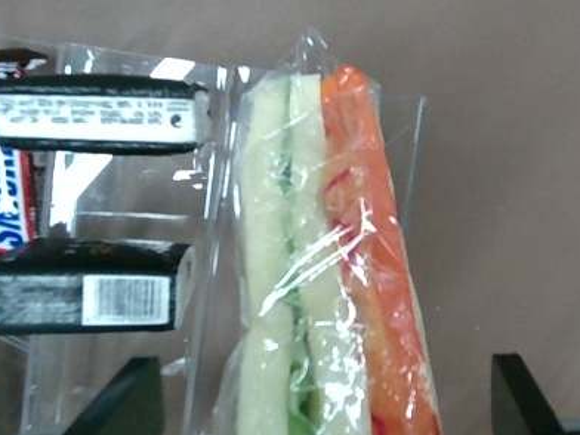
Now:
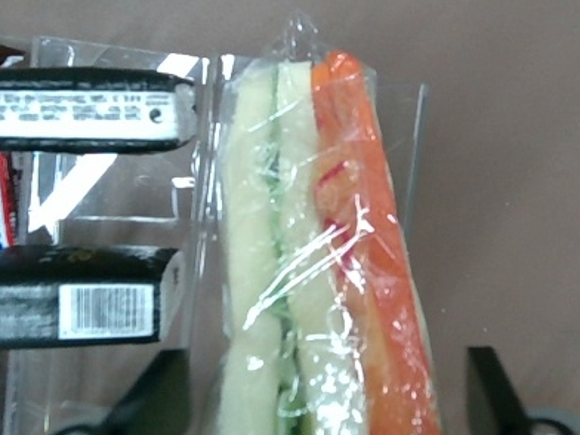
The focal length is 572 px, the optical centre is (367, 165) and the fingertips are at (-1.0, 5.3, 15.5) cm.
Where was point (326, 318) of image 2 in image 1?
[333, 308]
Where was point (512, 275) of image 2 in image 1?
[505, 276]
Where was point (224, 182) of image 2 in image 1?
[241, 184]
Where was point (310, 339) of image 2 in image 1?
[319, 325]
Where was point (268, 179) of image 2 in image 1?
[281, 182]
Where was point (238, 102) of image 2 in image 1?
[254, 111]
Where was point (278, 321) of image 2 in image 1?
[291, 309]
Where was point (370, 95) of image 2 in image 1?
[374, 106]
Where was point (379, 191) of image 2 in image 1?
[381, 195]
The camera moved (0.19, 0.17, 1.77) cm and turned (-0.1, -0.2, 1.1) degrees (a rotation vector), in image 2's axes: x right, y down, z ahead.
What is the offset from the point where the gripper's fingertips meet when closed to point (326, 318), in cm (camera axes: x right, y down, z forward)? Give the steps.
Match in image 1: (333, 308)
Lens distortion: small
Without the rotation = (333, 308) rotated by (0.1, 0.2, -1.1) degrees = (338, 308)
Parallax in x = 338 − 326 = 12 px
Pixels from centre = 338 − 367 = -29 px
Depth = (focal length × move right − pixels from centre × move ahead) ÷ parallax = (572 × 0.19 − (-29) × 1.77) ÷ 12 = (108.68 − (-51.33)) ÷ 12 = 160.01 ÷ 12 = 13.3 cm
Right of the camera = (x − centre x) × depth ÷ focal length = (326 − 367) × 13.3 ÷ 572 = -1.0 cm
Down from the camera = (y − centre y) × depth ÷ focal length = (318 − 165) × 13.3 ÷ 572 = 3.6 cm
From the fingertips = (right, down, depth) − fingertips = (-1.0, 3.6, 13.3) − (-1.0, 5.3, 15.5) = (0.0, -1.7, -2.2) cm
Between the fingers? no
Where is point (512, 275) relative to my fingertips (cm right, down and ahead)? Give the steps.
Match in image 1: (505, 276)
Lens distortion: small
Without the rotation = (505, 276) rotated by (0.1, 0.2, -1.1) degrees = (509, 272)
Parallax in x = 509 − 512 = -3 px, too small to triangulate
Estimated depth ≈ 38.8 cm
Right of the camera ≈ 9.9 cm
Down from the camera ≈ 7.6 cm
From the fingertips = (right, down, depth) − fingertips = (9.9, 7.6, 38.8) − (-1.0, 5.3, 15.5) = (10.9, 2.3, 23.3) cm
Between the fingers? no
